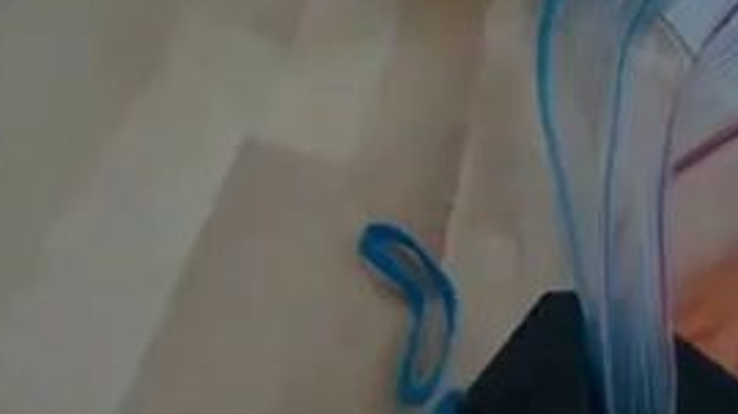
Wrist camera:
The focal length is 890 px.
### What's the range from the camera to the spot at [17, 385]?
0.267 meters.

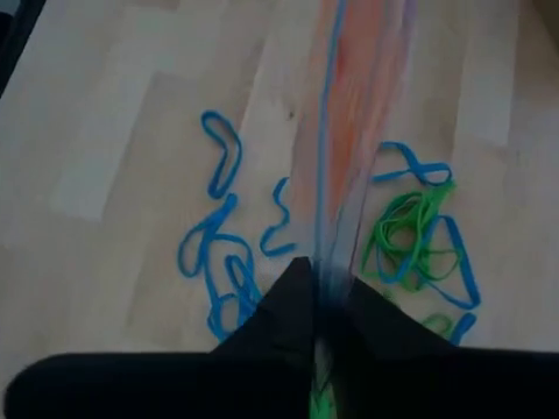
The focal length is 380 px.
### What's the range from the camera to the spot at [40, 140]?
0.304 meters.

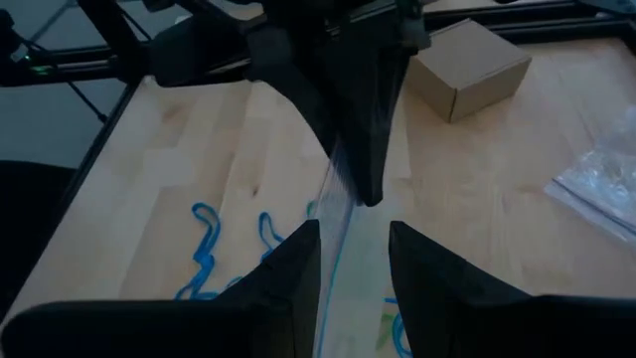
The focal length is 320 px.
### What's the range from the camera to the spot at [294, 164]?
0.390 meters.

